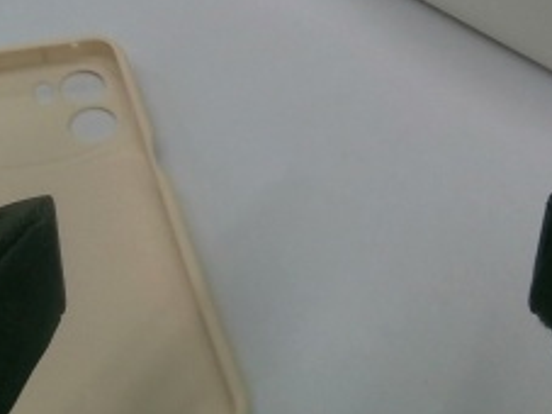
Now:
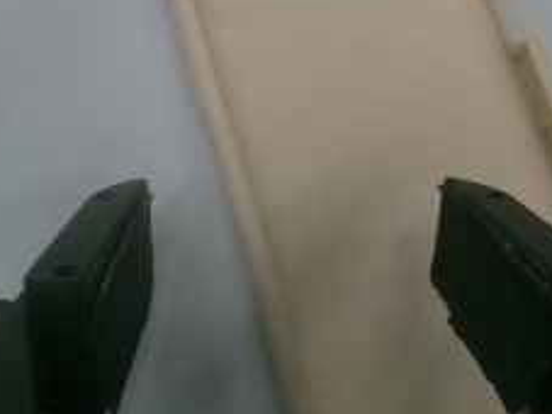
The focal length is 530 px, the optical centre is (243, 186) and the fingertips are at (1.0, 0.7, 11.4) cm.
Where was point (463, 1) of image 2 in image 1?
[133, 162]
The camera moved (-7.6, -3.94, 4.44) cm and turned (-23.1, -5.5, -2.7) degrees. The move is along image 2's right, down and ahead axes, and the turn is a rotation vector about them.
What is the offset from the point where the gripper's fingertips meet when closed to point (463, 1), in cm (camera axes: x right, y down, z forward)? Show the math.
Same point in image 1: (133, 162)
Lens distortion: small
With the camera's turn undone = (133, 162) rotated by (23.1, 5.5, 2.7) degrees = (184, -71)
Shift in x = 184 − 463 = -279 px
Pixels from centre = 184 − 243 = -59 px
Depth = (focal length × move right − pixels from centre × move ahead) / shift = (530 × (-7.6) − (-59) × 4.44) / (-279) = (-4028 − (-261.96)) / (-279) = -3766.04 / (-279) = 13.5 cm
Right of the camera = (x − centre x) × depth / focal length = (463 − 243) × 13.5 / 530 = 5.6 cm
Down from the camera = (y − centre y) × depth / focal length = (1 − 186) × 13.5 / 530 = -4.7 cm
From the fingertips = (right, down, depth) − fingertips = (5.6, -4.7, 13.5) − (1.0, 0.7, 11.4) = (4.6, -5.4, 2.1) cm
Would the fingertips close on that exact spot? no
